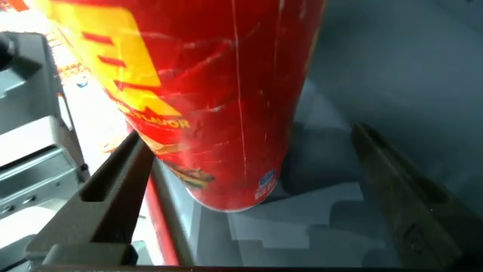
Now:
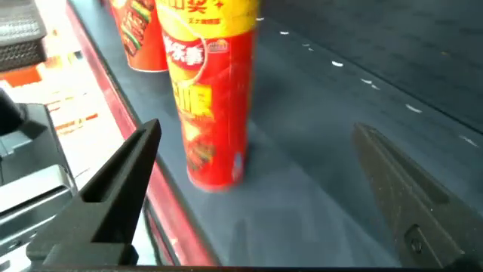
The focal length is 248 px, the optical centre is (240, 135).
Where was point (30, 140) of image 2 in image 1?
[23, 82]
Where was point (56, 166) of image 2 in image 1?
[49, 118]
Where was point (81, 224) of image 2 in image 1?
on the gripper
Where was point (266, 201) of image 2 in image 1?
[315, 237]
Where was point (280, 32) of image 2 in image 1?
out of view
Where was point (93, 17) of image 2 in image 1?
out of view
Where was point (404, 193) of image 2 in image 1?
on the gripper
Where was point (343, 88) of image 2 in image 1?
out of view
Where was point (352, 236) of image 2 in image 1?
out of view
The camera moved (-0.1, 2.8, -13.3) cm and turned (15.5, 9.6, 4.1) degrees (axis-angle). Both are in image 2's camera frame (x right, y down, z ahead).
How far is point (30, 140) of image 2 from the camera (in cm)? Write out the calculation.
Match in image 1: (23, 82)
Lens distortion: small
Without the rotation = (23, 82) rotated by (-15.5, -9.6, -4.1) degrees = (-61, 166)
Shift in x = -61 - 30 = -91 px
Pixels from centre = -61 - 240 = -301 px
Depth = (focal length * move right - pixels from centre * move ahead) / shift = (248 * (-0.1) - (-301) * (-13.3)) / (-91) = (-24.8 - 4003.3) / (-91) = -4028.1 / (-91) = 44.3 cm
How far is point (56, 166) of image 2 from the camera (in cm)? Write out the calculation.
Match in image 1: (49, 118)
Lens distortion: small
Without the rotation = (49, 118) rotated by (-15.5, -9.6, -4.1) degrees = (-33, 207)
Shift in x = -33 - 56 = -89 px
Pixels from centre = -33 - 240 = -273 px
Depth = (focal length * move right - pixels from centre * move ahead) / shift = (248 * (-0.1) - (-273) * (-13.3)) / (-89) = (-24.8 - 3630.9) / (-89) = -3655.7 / (-89) = 41.1 cm
